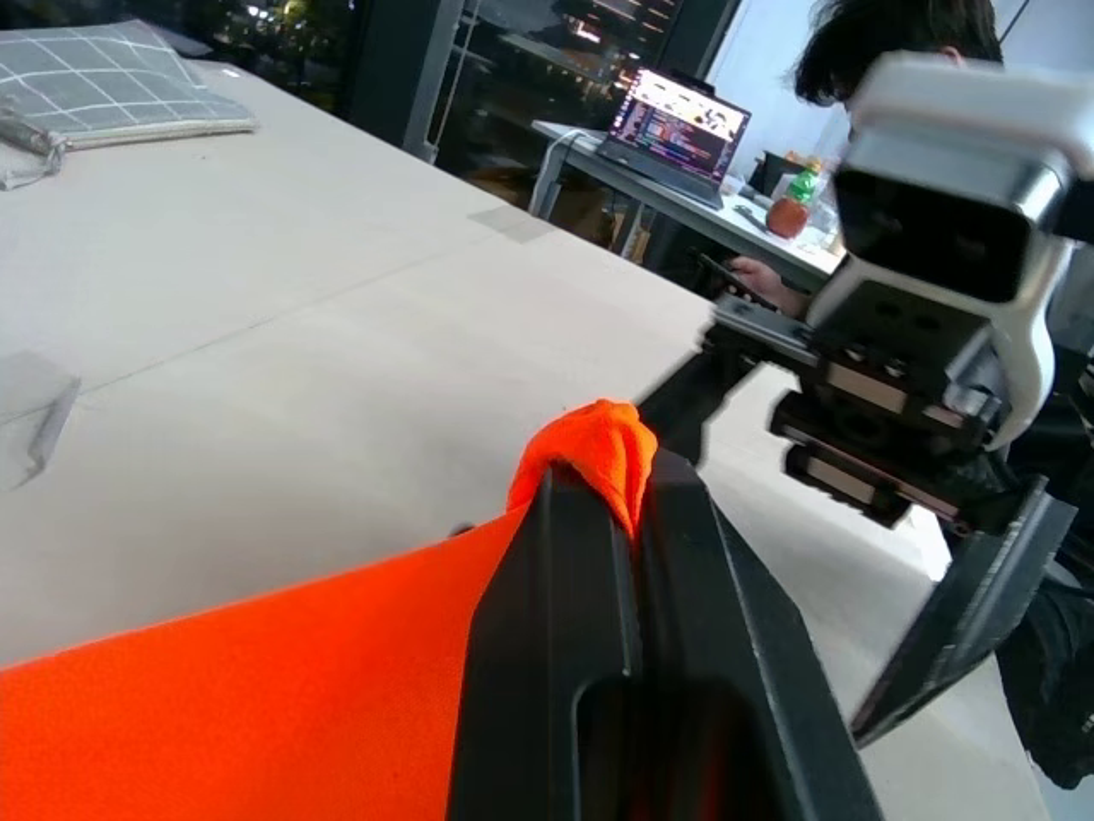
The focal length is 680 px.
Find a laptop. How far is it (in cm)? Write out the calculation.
Pixel: (701, 137)
Endpoints: (619, 110), (730, 159)
Apparent size = sqrt((730 - 619)**2 + (159 - 110)**2) = 121 px
Physical size ~ 28.8 cm
Depth = focal length * physical size / apparent size = 680 * 28.8 / 121 = 161.9 cm
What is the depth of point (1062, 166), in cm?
12.1
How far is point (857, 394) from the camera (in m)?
0.16
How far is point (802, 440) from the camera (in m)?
0.18
